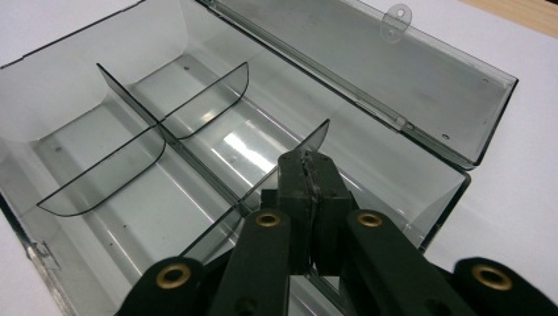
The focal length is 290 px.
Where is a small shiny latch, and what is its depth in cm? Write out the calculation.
Pixel: (398, 16)
Opposite edges: (384, 15), (404, 28)
Span in the image = sqrt((404 - 384)**2 + (28 - 15)**2) = 24 px
Physical span ~ 1.9 cm
Depth = focal length * physical span / span in the image = 290 * 1.9 / 24 = 23.0 cm
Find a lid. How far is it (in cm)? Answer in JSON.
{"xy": [423, 86], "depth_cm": 18.7}
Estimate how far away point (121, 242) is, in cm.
13.4
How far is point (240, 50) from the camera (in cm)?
19.9
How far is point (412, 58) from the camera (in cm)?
20.0
